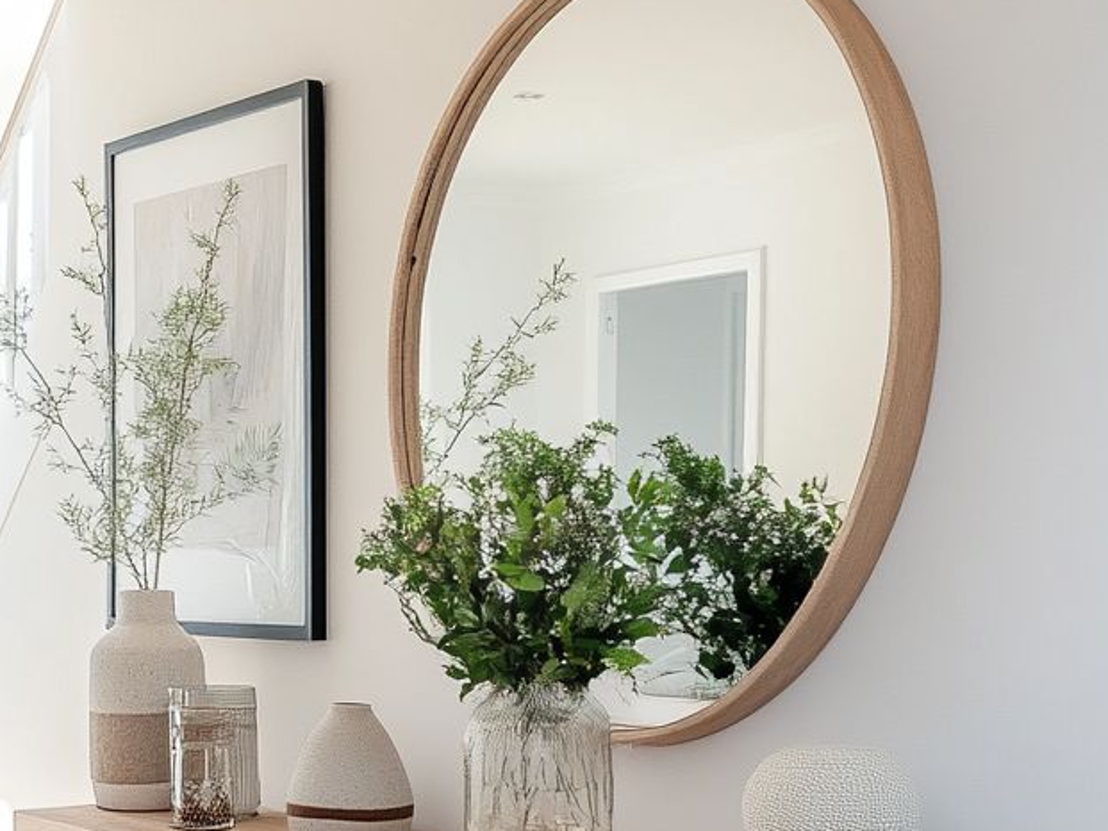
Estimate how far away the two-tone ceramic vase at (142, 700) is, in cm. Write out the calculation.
Edges: (147, 588), (147, 812)
Real span ≈ 35.3 cm
Apparent span = 812 − 588 = 224 px
Focal length ≈ 2190 px
Distance = focal length × real span ÷ apparent span = 2190 × 35.3 ÷ 224 = 345.1 cm
